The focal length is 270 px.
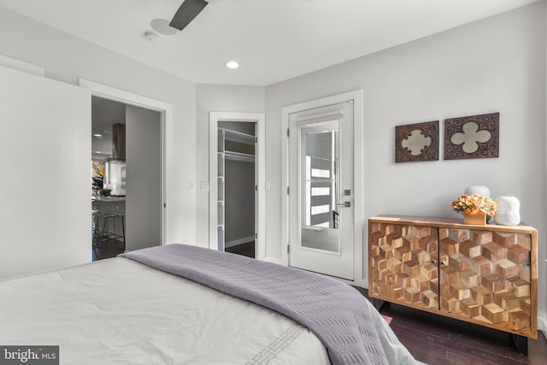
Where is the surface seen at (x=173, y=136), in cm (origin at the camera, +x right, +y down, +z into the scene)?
(-128, -59, 344)

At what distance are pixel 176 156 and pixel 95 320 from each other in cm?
273

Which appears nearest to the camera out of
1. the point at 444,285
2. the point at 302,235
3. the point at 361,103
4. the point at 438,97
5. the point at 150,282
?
the point at 150,282

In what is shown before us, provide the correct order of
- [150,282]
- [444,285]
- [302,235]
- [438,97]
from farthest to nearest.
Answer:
1. [302,235]
2. [438,97]
3. [444,285]
4. [150,282]

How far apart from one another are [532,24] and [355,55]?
142 centimetres

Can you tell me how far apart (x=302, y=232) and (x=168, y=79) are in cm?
259

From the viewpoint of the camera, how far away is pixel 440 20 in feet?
7.68

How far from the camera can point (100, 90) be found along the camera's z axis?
8.96 feet

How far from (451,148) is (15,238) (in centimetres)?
370

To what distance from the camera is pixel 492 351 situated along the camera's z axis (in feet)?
6.10

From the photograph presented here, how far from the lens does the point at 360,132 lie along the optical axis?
2979mm

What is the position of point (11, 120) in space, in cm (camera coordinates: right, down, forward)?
(-202, -48, 208)

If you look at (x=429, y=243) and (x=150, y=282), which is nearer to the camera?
(x=150, y=282)

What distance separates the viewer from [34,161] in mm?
2207

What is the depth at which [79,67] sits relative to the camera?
260 centimetres

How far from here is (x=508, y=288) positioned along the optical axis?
1.84m

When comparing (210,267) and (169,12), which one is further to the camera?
(169,12)

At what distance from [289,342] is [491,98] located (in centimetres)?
259

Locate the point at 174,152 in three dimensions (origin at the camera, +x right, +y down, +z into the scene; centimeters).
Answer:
(-126, -38, 346)

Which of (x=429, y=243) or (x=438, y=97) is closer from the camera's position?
(x=429, y=243)

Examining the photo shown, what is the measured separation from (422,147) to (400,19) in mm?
1147

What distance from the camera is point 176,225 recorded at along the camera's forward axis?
3.47 metres

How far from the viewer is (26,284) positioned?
1.32m
